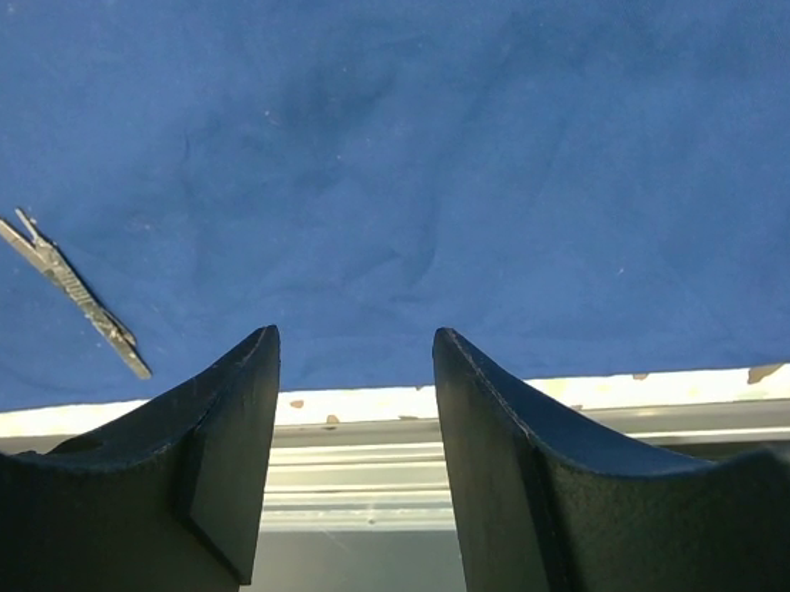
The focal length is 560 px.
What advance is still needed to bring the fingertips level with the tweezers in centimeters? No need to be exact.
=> ~11cm
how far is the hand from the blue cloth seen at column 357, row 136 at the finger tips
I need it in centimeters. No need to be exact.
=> ~12cm
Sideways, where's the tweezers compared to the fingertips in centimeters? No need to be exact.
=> 17cm to the left
